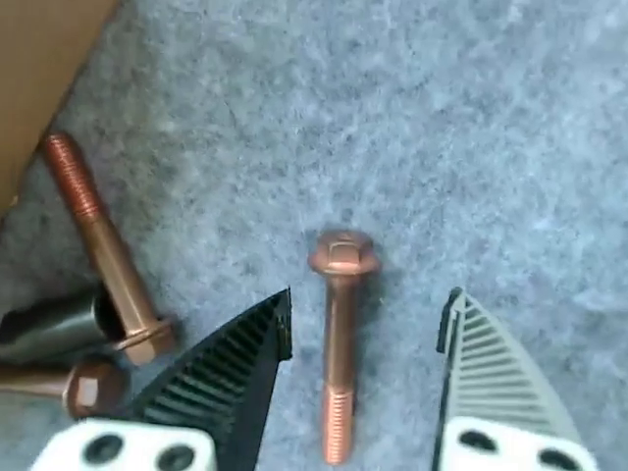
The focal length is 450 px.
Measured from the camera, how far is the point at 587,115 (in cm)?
11.9

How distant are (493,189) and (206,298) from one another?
0.289 ft

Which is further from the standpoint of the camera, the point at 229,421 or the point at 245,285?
the point at 245,285

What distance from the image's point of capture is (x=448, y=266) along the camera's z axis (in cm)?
12.9

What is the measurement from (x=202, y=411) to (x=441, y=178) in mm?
86

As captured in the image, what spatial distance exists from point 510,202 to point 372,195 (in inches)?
1.52

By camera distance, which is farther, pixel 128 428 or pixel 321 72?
pixel 321 72

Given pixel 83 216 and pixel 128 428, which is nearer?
pixel 128 428

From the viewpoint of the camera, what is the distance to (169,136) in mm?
123

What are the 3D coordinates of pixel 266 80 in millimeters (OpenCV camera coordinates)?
(-11, -40, 120)

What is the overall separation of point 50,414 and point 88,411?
22 millimetres

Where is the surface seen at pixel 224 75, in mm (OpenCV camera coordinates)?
(-22, -41, 119)

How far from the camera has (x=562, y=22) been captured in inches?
4.51

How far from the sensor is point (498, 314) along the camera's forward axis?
0.132 m

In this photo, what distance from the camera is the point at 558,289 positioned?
0.129 m

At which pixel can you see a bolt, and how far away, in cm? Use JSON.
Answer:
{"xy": [339, 333], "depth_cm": 13.1}

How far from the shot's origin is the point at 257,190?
125 mm

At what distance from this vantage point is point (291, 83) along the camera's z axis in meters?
0.121
